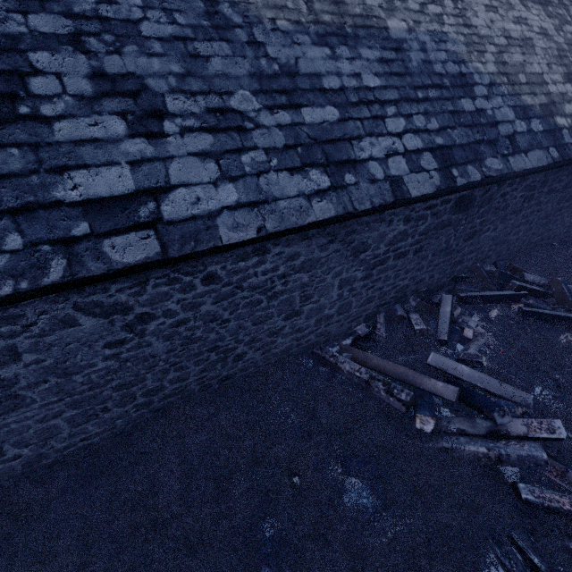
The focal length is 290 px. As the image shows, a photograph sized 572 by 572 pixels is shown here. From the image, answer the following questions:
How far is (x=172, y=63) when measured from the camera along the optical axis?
10.00 ft

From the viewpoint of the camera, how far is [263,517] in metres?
3.42

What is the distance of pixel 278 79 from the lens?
3.50m

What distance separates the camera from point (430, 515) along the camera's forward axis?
3217 millimetres

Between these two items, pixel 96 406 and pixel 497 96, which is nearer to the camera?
pixel 96 406

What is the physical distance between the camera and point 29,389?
115 inches

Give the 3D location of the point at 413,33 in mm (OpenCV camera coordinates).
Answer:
(2056, -4076, 4617)

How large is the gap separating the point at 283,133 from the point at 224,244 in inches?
62.0

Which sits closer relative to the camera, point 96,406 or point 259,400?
point 96,406

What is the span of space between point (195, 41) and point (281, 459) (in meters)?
5.00

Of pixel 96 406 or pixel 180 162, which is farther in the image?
pixel 96 406

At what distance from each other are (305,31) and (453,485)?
5.97 metres

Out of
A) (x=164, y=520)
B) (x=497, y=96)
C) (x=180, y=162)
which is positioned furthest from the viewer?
(x=497, y=96)

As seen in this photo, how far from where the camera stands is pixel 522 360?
512 cm

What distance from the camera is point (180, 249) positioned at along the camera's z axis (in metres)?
2.68

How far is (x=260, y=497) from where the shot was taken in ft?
10.9

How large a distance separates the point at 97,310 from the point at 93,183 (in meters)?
1.19

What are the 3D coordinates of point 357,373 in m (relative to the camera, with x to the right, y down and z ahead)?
(1.12, 1.37, 4.50)

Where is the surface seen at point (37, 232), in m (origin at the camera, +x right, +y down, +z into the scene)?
(-2.03, -0.43, 2.34)

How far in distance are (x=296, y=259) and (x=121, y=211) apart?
2.02 m

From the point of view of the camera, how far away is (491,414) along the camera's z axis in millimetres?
3672

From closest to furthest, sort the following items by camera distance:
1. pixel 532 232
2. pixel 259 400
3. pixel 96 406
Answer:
pixel 96 406 < pixel 259 400 < pixel 532 232

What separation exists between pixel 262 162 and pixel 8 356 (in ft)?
10.2
